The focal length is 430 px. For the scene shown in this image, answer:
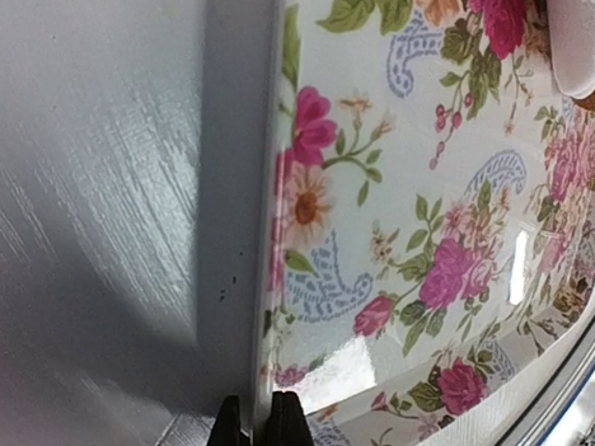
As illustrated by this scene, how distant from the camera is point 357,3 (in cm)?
8.1

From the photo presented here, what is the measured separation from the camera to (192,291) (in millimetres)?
85

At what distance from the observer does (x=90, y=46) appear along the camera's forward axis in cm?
6.0

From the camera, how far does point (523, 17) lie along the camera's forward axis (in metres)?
0.115

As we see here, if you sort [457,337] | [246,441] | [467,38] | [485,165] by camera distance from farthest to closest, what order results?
[457,337] > [485,165] > [467,38] > [246,441]

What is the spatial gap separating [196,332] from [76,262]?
3.0 cm

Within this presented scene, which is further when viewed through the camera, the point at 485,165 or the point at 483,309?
the point at 483,309

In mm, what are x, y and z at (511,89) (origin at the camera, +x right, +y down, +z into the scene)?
(68, -41, 121)

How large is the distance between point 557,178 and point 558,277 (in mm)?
68

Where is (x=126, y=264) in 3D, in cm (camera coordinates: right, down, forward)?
(-3.1, 0.8, 7.5)

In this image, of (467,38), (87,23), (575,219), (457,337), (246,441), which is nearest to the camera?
(87,23)

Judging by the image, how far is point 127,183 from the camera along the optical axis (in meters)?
0.071

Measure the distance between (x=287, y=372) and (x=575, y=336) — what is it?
289 millimetres

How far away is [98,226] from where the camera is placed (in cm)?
7.0

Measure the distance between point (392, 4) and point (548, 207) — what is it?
12.3cm

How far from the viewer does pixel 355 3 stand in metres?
0.081

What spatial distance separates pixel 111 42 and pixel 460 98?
0.289 feet

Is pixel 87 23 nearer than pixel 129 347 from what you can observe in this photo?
Yes

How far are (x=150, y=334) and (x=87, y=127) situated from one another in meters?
0.043

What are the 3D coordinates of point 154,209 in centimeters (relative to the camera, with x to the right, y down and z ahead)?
(-2.6, -0.2, 7.5)

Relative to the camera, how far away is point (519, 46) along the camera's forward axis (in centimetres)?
11.7

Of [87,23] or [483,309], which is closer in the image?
[87,23]

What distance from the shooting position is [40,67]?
0.056m
